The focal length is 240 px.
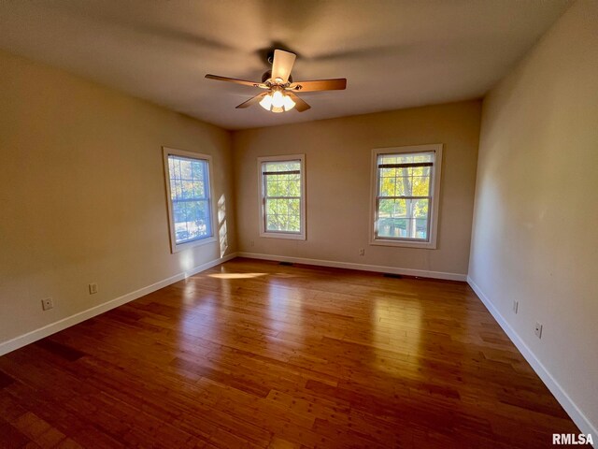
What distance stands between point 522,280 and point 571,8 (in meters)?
2.01

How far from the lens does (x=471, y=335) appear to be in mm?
2334

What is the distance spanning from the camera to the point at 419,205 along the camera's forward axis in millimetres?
3834

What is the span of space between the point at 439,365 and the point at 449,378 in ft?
0.45

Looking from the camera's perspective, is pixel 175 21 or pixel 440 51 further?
pixel 440 51

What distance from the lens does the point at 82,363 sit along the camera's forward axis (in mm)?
2004

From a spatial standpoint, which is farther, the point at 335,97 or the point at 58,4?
the point at 335,97

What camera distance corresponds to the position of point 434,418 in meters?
1.48

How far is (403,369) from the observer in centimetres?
190

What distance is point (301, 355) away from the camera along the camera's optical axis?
2064mm

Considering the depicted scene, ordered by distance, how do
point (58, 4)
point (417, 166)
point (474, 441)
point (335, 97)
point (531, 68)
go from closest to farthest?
1. point (474, 441)
2. point (58, 4)
3. point (531, 68)
4. point (335, 97)
5. point (417, 166)

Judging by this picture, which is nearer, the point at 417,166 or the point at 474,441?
the point at 474,441

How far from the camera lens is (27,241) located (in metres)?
2.22

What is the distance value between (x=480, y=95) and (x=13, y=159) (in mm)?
5164

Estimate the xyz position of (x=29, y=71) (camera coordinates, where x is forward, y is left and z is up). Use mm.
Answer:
(2188, 2449, 1388)

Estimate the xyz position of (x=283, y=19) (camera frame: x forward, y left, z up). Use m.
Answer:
(1.74, 0.11, 1.48)

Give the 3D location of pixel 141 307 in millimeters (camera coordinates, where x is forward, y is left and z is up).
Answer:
(2980, 1949, -1024)

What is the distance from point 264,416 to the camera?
1.51 m

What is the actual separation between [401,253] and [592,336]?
2.63m

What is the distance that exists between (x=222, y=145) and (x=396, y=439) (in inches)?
187

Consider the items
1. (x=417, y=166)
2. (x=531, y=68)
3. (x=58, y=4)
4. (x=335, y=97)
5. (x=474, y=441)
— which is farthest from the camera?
(x=417, y=166)

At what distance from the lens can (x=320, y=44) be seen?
80.3 inches

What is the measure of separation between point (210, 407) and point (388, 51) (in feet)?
10.2
